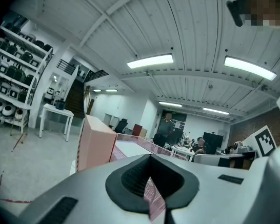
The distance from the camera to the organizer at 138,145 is 0.41 meters.
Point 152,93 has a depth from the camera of 4.05 meters.
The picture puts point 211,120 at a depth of 3.57 meters.
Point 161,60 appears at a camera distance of 1.42 meters.
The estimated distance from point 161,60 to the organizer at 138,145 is 1.68 meters.
